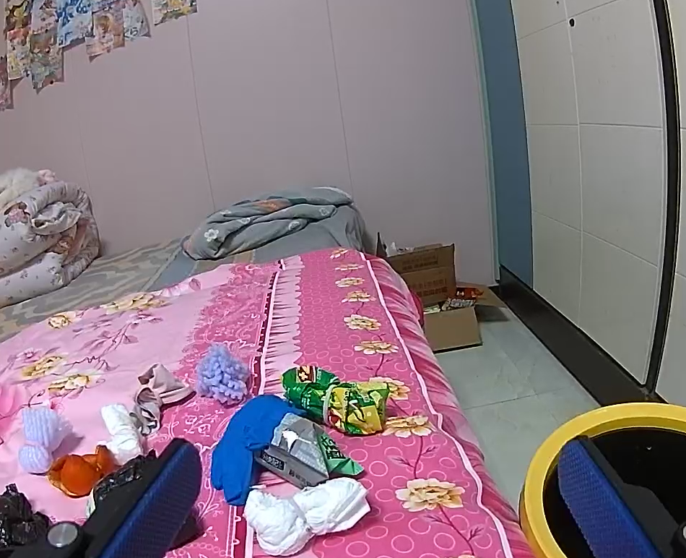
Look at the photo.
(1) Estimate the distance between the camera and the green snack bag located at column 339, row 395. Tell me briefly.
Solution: About 38.4 cm from the camera.
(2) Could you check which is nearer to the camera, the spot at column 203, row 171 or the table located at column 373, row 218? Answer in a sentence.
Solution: This photo doesn't show any table.
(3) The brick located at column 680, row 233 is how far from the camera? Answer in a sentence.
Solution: I don't see any brick in this image.
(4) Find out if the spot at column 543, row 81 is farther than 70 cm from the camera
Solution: yes
